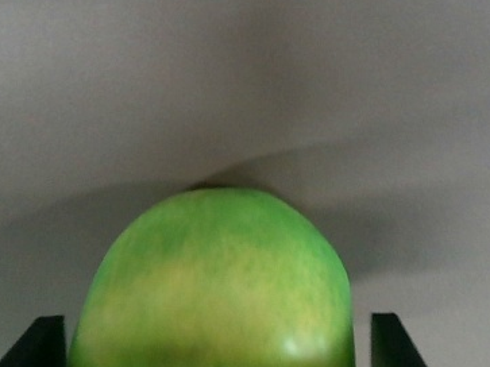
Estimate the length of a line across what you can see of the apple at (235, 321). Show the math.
True span ≈ 6.8 cm
Endpoints: (80, 321), (351, 321)
Span in pixels = 351 - 80 = 271 px
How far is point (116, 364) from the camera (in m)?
0.119
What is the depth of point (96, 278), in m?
0.137
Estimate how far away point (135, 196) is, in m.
0.173
